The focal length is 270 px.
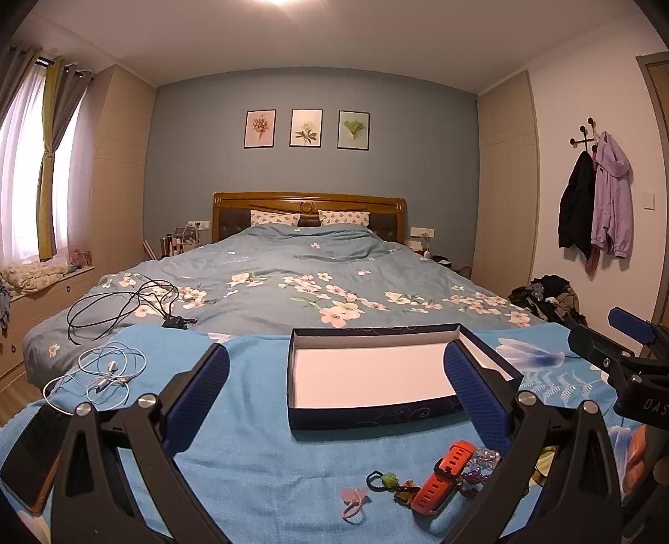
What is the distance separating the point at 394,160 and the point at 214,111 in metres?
1.889

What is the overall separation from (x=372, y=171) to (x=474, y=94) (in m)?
1.623

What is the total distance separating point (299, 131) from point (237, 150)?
2.055ft

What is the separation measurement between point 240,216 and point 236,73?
62.16 inches

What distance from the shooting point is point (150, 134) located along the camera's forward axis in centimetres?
211.4

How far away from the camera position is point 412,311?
796mm

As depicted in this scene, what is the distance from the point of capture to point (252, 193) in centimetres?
231.7

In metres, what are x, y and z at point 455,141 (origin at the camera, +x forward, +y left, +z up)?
(2.313, -1.268, 1.361)

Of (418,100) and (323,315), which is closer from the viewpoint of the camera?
(323,315)

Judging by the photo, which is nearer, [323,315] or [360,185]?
[323,315]

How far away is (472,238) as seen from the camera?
8.422 feet

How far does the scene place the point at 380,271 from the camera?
1.342 meters

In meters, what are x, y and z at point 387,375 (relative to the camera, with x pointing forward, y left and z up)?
(0.342, -0.073, -0.143)

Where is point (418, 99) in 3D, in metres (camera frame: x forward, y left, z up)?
(2.202, -0.863, 1.768)

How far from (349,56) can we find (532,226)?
2.216 meters

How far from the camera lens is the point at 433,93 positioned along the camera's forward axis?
2186mm

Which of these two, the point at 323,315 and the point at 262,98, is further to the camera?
the point at 262,98

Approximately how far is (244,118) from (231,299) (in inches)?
87.72

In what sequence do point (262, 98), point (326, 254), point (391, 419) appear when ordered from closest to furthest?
point (391, 419), point (326, 254), point (262, 98)

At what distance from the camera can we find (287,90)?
2130 mm

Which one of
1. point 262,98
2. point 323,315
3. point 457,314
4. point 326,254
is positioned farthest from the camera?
point 262,98

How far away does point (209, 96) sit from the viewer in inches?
81.94

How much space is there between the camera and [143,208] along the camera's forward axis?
7.561 feet
